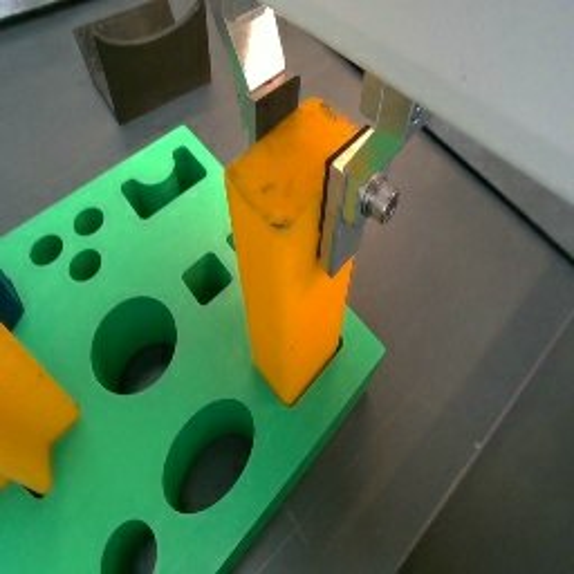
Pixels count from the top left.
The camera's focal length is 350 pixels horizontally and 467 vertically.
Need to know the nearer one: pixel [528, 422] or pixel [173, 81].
pixel [528, 422]
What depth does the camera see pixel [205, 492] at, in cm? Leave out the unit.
22.8
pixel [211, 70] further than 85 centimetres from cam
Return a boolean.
False
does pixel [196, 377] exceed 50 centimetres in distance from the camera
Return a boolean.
False
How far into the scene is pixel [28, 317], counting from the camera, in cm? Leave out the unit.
22.6
